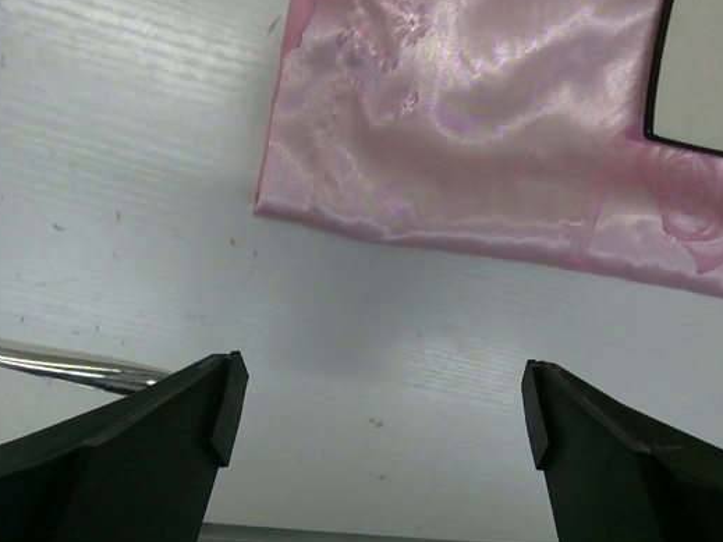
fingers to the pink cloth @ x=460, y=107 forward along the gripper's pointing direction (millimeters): 156
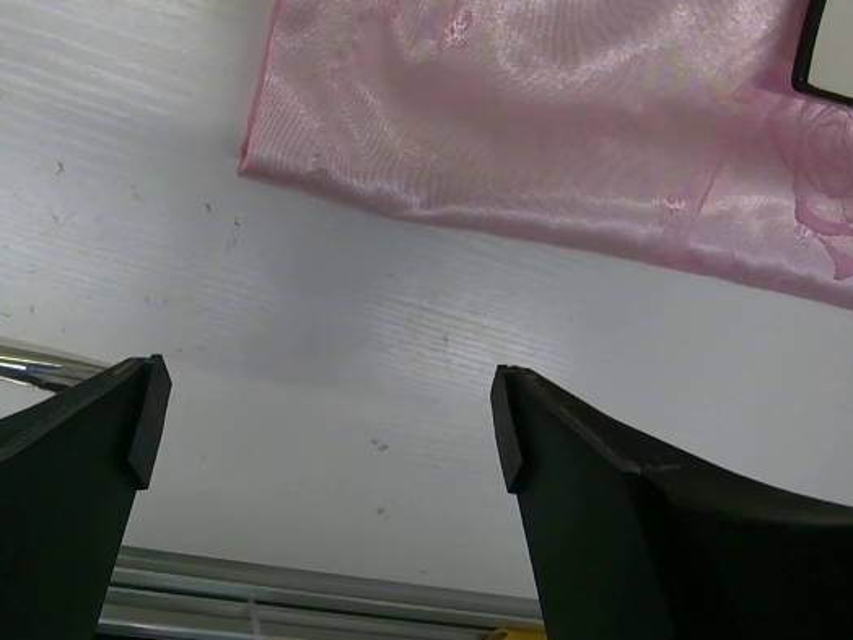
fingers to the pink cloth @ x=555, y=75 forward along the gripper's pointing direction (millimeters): 121
